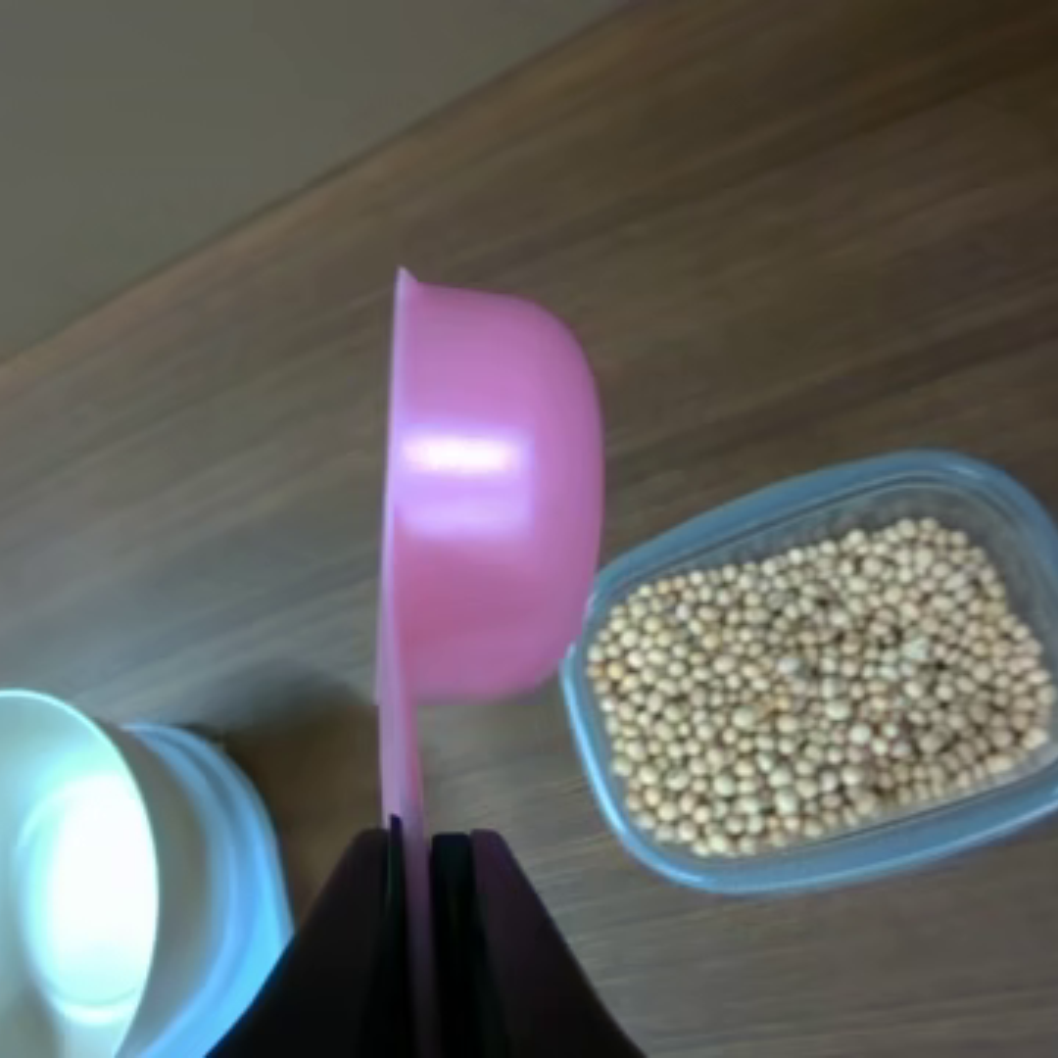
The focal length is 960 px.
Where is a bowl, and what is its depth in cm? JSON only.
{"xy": [947, 486], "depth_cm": 30.2}
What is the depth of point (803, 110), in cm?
42.9
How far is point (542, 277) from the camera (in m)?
0.46
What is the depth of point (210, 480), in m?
0.51
